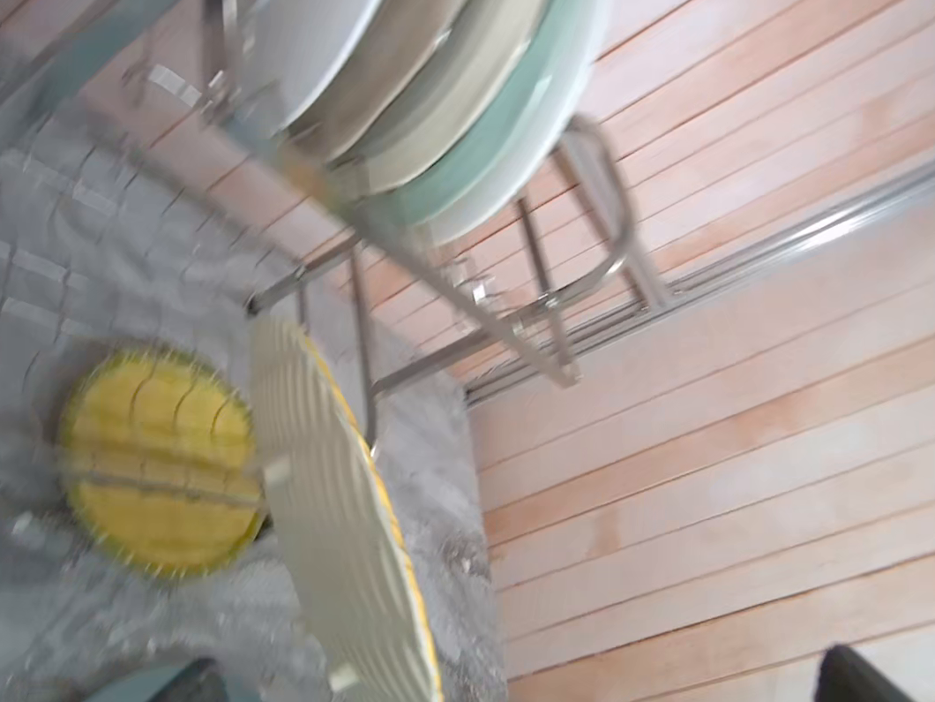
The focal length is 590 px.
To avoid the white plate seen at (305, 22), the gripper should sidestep right.
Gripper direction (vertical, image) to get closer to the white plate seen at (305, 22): up.
